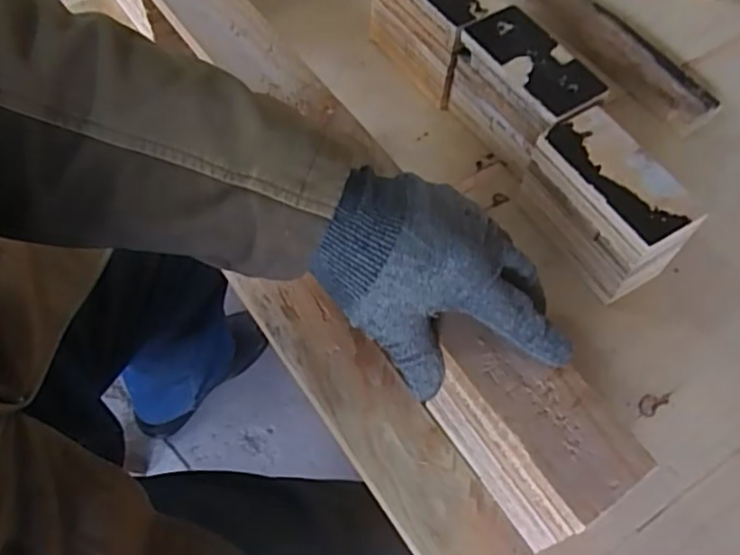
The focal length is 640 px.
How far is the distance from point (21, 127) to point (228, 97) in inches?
3.85

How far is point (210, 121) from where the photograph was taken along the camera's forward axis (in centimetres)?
31.8

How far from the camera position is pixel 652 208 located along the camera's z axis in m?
0.450

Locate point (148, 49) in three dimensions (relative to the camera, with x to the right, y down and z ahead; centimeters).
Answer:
(-11.4, -11.8, 33.3)

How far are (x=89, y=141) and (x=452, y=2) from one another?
1.154ft

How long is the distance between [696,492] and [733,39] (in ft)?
1.571

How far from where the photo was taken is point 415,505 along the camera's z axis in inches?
16.59

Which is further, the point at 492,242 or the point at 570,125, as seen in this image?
the point at 570,125

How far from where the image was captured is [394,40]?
0.619m

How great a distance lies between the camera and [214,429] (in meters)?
1.075

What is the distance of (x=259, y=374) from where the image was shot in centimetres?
111.3

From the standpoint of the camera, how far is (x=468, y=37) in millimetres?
533

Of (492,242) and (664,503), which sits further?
(664,503)

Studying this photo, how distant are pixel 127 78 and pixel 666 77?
50.6 cm

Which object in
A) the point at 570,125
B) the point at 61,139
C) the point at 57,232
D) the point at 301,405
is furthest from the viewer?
the point at 301,405

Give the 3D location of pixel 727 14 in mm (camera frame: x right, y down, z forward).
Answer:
(380, -279, 684)

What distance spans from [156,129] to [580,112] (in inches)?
12.72

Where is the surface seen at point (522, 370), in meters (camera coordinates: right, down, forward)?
(0.089, 0.054, 0.376)

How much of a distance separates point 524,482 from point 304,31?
19.84 inches

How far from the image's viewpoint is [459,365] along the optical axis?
1.223ft

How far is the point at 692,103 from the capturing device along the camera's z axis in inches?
23.45

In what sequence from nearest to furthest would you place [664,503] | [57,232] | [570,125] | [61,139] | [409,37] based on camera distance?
1. [61,139]
2. [57,232]
3. [664,503]
4. [570,125]
5. [409,37]

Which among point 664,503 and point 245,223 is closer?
point 245,223
